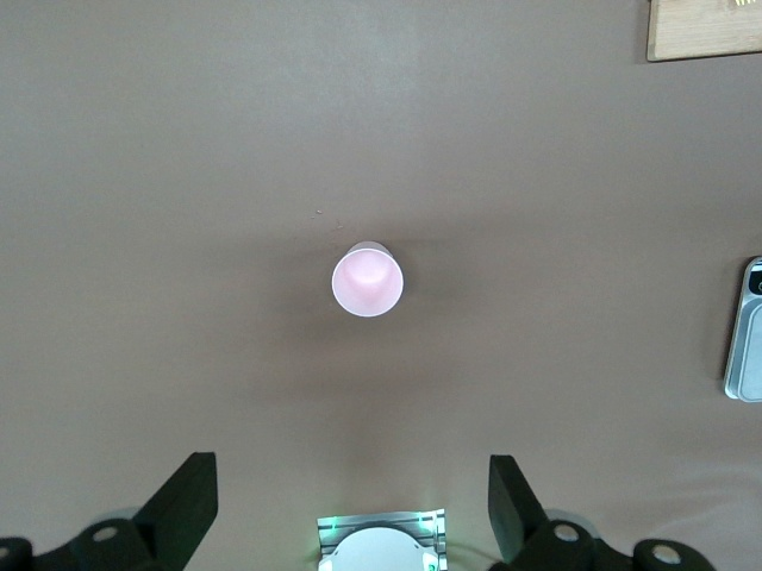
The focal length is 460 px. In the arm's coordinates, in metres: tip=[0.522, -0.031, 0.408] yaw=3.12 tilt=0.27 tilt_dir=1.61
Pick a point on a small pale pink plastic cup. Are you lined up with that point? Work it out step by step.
Small pale pink plastic cup: at (366, 282)
Going straight down, the gripper lands at: (369, 221)
Gap right in the picture ≈ -0.006 m
Gap up in the picture ≈ -0.065 m
Picture right, in the arm's axes = (cos(yaw), sin(yaw)) = (cos(3.12), sin(3.12)) = (-1.000, 0.022)
Picture up, in the arm's axes = (-sin(yaw), cos(yaw)) = (-0.022, -1.000)
Move = gap right × picture right + gap up × picture up = -0.006 × (-1.000, 0.022) + (-0.065) × (-0.022, -1.000) = (0.007, 0.065) m
Goal = tip + move = (0.522, -0.031) + (0.007, 0.065) = (0.529, 0.034) m
Distance to move = √(0.007² + 0.065²) = 0.065 m
Lined up (within 0.02 m)? 0.065 ≥ 0.02, so no
